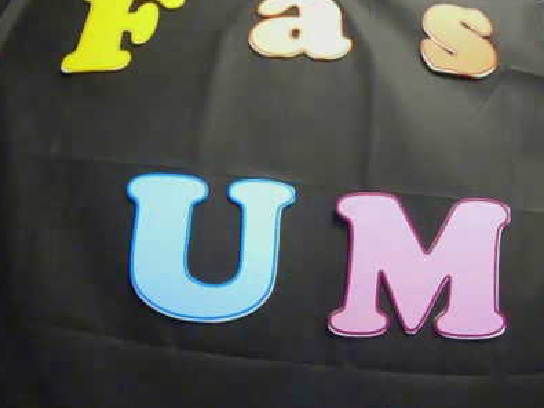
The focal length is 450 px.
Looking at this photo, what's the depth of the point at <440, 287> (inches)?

29.8 inches.

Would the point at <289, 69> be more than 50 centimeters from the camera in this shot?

Yes.

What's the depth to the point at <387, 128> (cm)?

84.3 centimeters.

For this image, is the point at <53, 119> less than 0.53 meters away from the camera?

No.

